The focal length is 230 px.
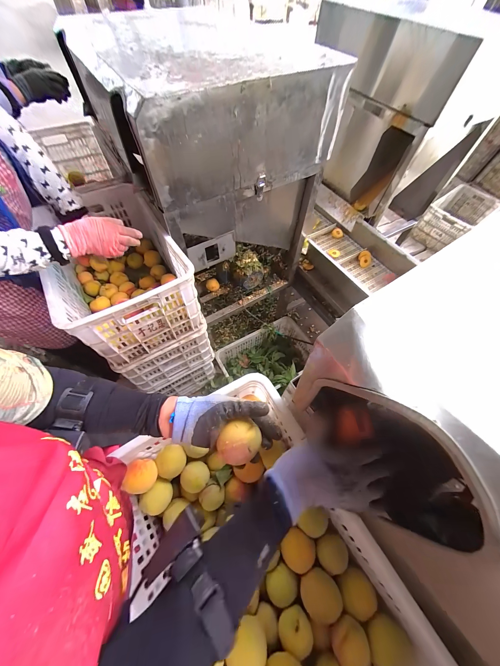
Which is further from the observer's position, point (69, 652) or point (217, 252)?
point (217, 252)

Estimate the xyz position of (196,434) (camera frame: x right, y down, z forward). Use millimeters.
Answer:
(-77, 146, 328)

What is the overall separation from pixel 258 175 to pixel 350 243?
0.96 m

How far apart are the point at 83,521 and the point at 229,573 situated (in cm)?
15.9

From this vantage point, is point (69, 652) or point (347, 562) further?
point (347, 562)

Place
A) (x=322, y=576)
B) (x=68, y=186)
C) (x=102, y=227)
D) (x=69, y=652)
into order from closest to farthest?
(x=69, y=652) → (x=322, y=576) → (x=102, y=227) → (x=68, y=186)

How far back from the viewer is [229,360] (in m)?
1.44

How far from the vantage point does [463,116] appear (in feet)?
3.37

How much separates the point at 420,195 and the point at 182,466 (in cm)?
216.5

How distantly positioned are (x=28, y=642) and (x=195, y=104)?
2.437 ft

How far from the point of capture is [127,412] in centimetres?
32.9

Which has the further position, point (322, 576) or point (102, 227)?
point (102, 227)

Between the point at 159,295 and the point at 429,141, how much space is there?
1448mm

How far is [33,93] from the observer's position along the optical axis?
0.71 m

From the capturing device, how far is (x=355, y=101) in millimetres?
1340

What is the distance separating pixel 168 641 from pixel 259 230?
0.99 meters

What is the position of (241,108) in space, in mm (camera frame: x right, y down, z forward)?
(-20, -516, 522)

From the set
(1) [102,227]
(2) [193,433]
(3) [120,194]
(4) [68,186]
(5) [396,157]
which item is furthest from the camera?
(5) [396,157]

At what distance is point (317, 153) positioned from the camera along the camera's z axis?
74.5cm

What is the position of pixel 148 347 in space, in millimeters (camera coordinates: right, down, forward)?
(-341, 47, 765)

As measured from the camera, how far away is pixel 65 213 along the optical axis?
27.92 inches

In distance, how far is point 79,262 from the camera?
2.766 ft

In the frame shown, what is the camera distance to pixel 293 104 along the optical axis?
611 millimetres
